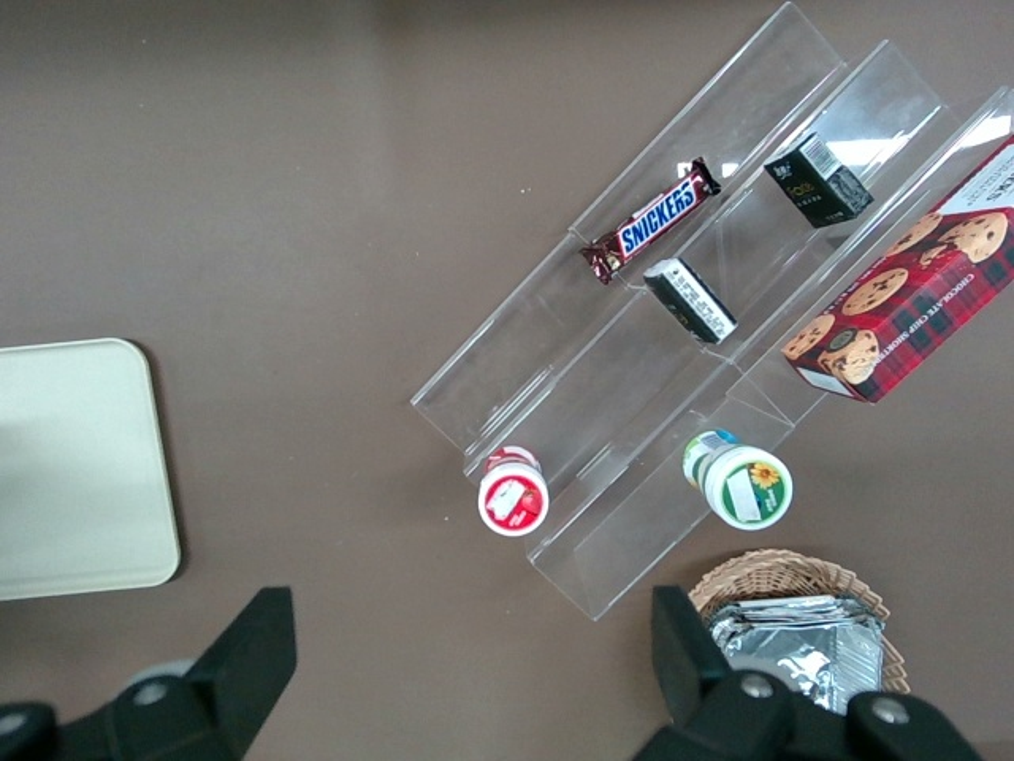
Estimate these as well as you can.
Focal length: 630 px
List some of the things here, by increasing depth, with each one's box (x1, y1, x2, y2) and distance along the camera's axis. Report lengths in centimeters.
1. white green-lidded container: [683, 430, 794, 531], 37.8 cm
2. white red-lidded container: [478, 446, 550, 537], 43.2 cm
3. small black box: [765, 133, 873, 228], 45.8 cm
4. chocolate candy bar: [581, 159, 721, 284], 52.4 cm
5. clear acrylic shelf: [414, 5, 1014, 618], 61.8 cm
6. wicker basket: [689, 550, 911, 694], 62.5 cm

